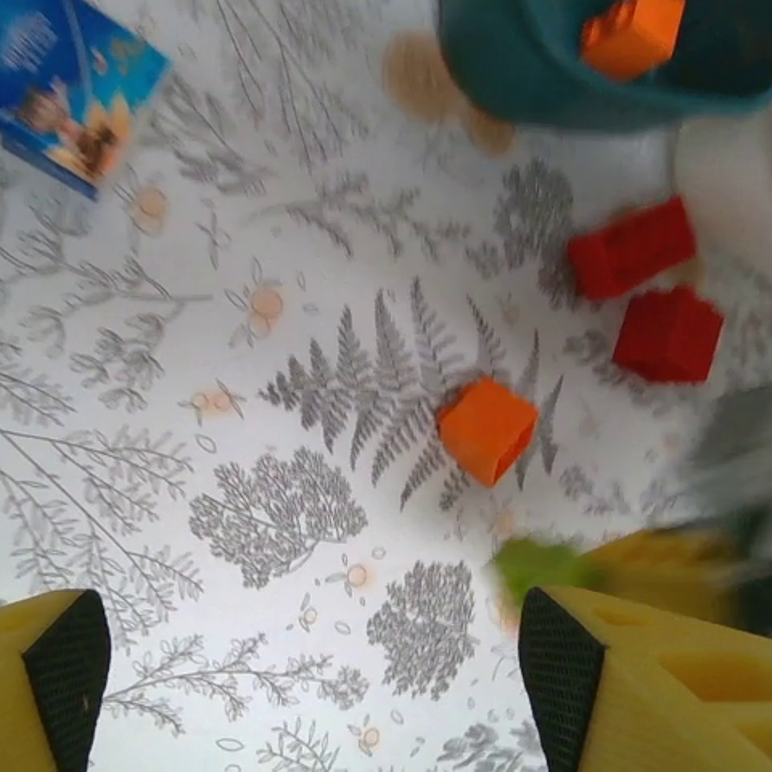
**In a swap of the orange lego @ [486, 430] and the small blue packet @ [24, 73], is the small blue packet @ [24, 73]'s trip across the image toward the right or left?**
right

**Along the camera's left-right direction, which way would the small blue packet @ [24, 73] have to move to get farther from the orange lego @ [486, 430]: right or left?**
left

